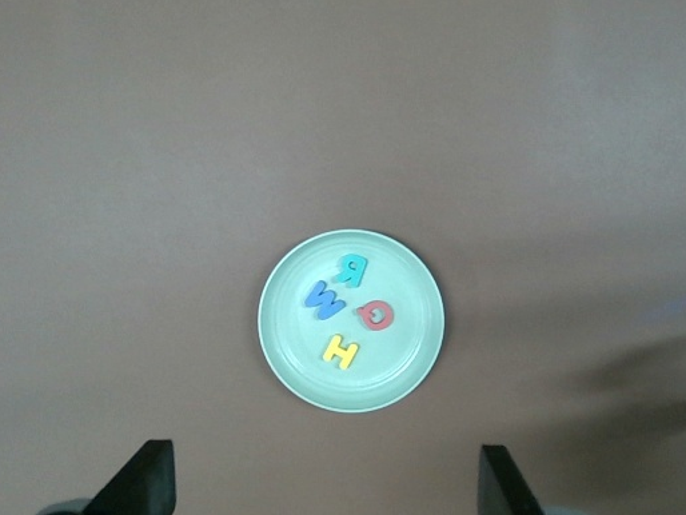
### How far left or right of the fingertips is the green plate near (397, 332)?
5.0 centimeters to the right

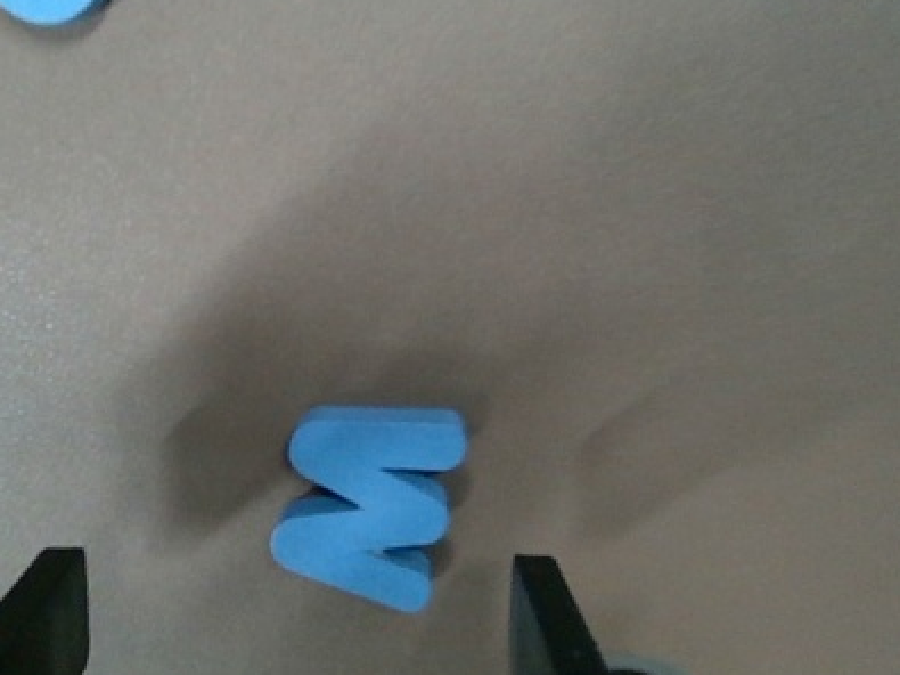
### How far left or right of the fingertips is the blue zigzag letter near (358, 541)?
1.1 centimeters to the right

